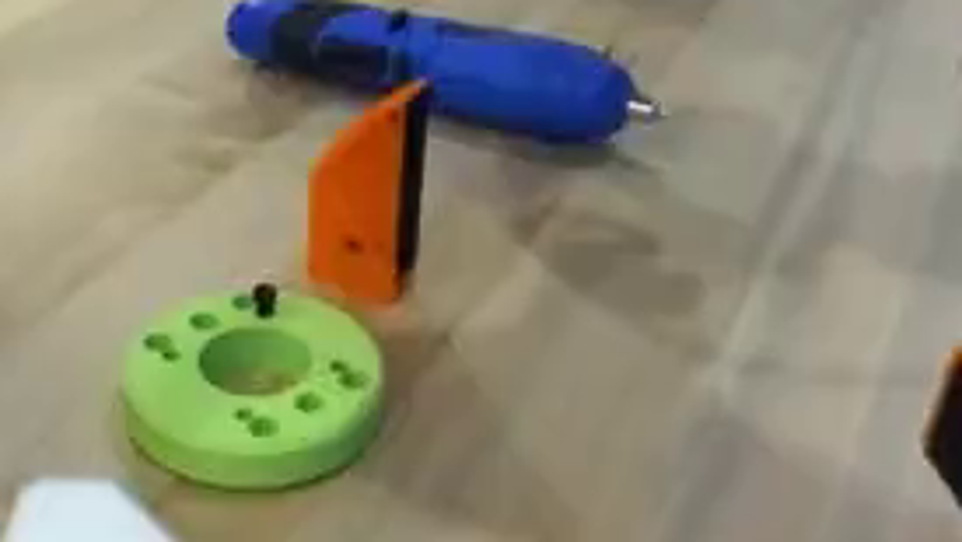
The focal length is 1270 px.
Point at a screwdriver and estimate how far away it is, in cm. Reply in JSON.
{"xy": [529, 85], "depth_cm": 57.8}
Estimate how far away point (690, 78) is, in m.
0.664
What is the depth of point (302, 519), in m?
0.397
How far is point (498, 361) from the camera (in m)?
0.465
